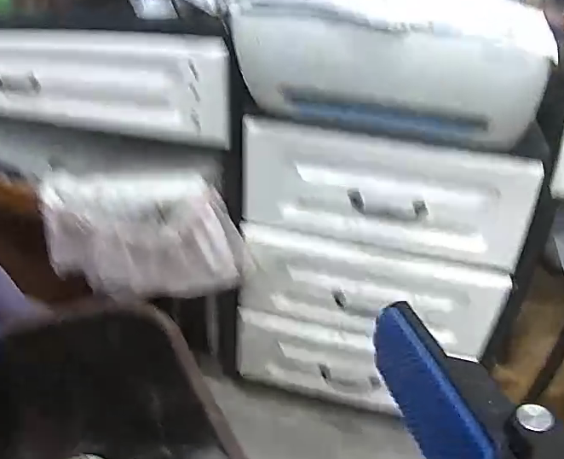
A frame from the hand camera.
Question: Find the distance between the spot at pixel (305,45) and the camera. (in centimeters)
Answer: The spot at pixel (305,45) sits about 58.8 cm away.

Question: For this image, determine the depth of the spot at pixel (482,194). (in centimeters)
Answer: 66.6 cm, roughly.

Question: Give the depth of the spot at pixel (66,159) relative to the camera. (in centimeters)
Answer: It's roughly 95.4 cm from the lens.

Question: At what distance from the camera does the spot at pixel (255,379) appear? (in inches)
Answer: I'd say 42.4 in.

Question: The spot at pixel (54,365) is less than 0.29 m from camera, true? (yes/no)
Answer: No

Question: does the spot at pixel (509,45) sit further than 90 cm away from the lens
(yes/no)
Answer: No

